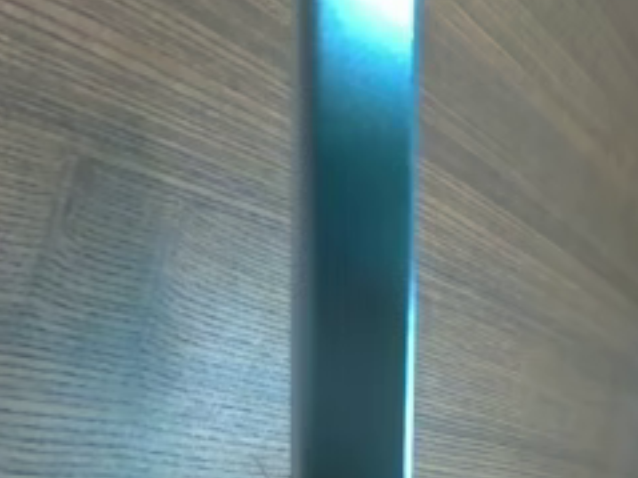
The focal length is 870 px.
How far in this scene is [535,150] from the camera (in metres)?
0.401

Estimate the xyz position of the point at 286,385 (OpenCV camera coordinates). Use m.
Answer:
(-0.010, 0.047, 0.279)

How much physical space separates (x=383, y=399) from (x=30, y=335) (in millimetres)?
164

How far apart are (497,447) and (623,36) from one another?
9.54 inches

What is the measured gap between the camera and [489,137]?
0.368 m

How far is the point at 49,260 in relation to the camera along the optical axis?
21.3 cm

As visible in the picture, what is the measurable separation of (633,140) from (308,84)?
0.471 metres

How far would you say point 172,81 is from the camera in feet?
0.781

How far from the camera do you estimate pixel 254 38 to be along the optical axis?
0.853 feet

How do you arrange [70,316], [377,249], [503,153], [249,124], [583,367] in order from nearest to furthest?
[377,249]
[70,316]
[249,124]
[503,153]
[583,367]

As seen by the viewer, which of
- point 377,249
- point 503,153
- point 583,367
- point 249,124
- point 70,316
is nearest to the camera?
point 377,249

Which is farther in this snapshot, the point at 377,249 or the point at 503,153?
the point at 503,153

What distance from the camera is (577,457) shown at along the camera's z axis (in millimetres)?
456

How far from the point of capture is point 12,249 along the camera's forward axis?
0.671 feet

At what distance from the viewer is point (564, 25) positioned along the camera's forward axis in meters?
0.419

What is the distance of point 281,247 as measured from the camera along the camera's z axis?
0.274m

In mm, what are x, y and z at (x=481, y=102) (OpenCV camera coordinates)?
(69, -58, 363)

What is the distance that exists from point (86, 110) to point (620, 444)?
399mm

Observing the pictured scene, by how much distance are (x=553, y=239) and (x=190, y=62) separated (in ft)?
0.783

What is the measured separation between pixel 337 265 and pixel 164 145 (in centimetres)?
18.1

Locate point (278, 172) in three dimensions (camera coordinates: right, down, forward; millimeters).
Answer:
(-12, -21, 271)

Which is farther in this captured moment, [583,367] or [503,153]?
[583,367]
